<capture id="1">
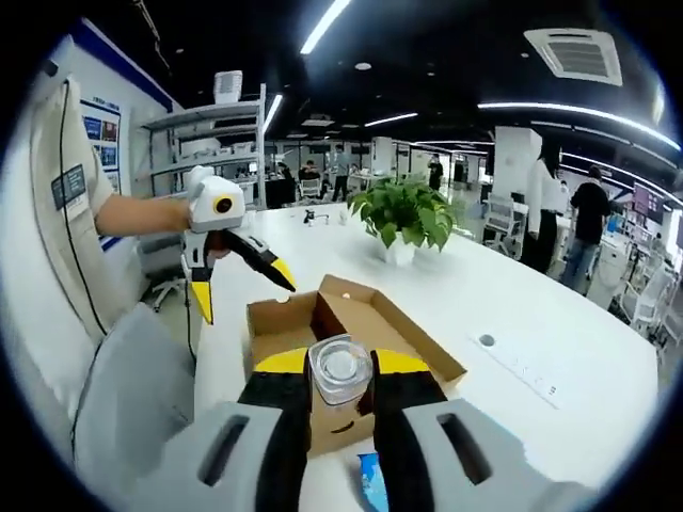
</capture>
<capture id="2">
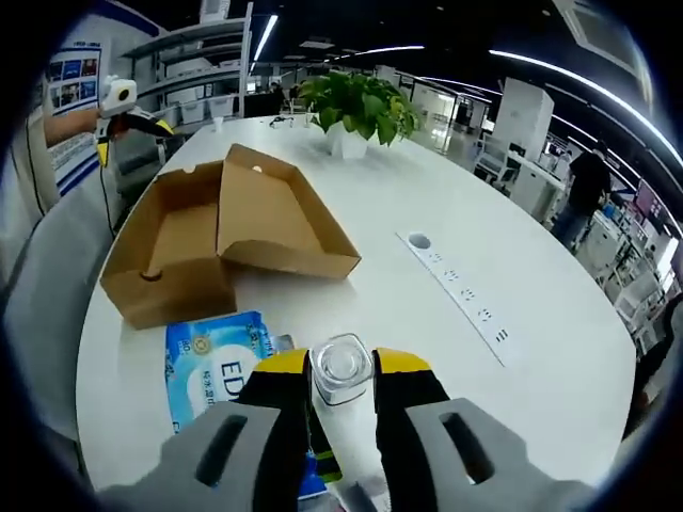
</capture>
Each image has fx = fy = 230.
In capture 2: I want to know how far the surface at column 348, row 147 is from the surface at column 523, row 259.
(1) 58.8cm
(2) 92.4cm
1
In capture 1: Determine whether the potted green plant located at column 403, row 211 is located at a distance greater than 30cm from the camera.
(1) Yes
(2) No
1
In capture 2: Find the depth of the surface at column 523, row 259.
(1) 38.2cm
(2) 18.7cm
1
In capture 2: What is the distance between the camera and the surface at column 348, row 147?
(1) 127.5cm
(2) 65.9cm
2
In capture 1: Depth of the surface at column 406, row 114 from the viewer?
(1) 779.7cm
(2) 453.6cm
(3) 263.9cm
2
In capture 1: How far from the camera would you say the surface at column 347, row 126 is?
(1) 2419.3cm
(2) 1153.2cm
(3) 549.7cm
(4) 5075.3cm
3
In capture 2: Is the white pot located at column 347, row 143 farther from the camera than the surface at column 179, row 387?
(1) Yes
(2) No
1
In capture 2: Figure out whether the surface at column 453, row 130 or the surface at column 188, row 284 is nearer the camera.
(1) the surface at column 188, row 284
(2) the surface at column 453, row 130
1
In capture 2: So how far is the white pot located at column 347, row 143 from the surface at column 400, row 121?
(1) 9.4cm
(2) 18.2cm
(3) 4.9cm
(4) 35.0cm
2
